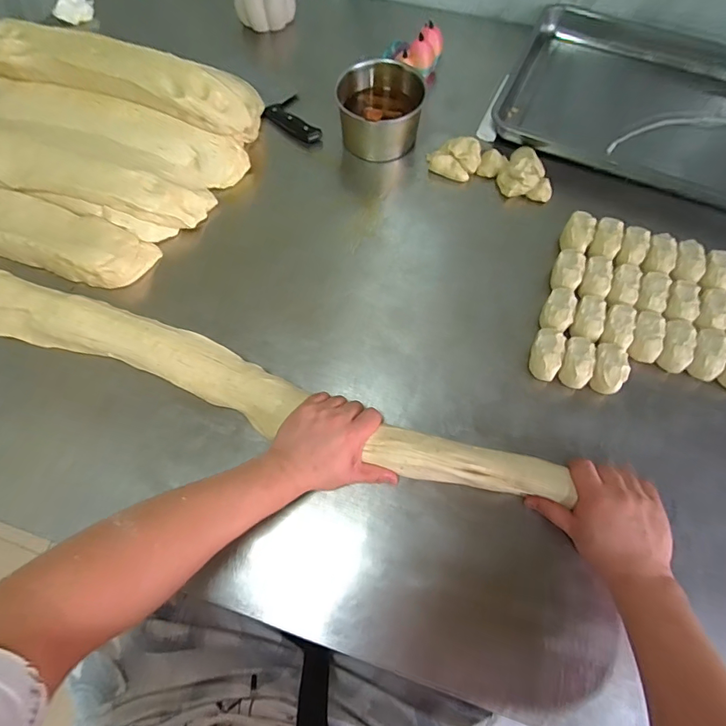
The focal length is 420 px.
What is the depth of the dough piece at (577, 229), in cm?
65.8
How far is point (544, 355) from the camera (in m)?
0.565
